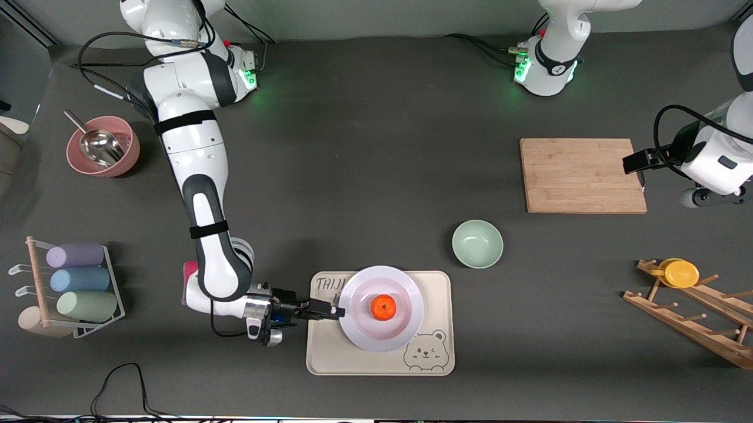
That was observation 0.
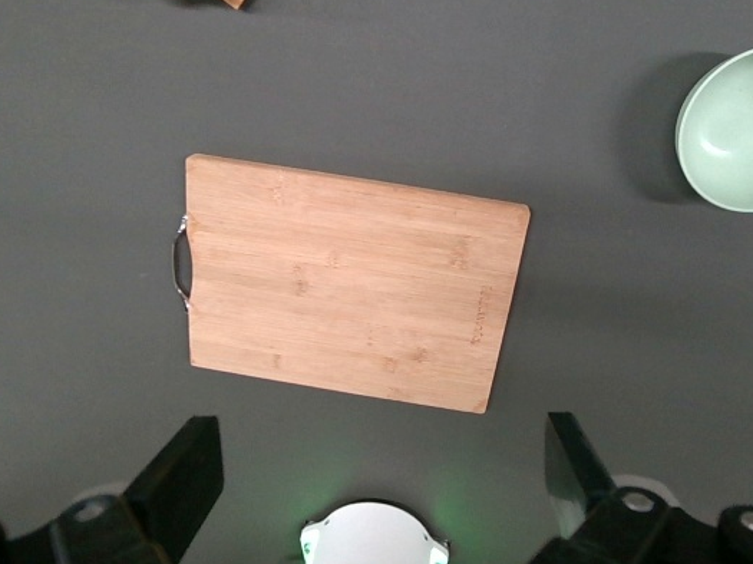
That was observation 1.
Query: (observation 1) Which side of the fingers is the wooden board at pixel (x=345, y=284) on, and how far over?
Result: 6.6 centimeters to the left
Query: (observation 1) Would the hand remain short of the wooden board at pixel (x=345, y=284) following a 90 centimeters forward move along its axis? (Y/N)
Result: N
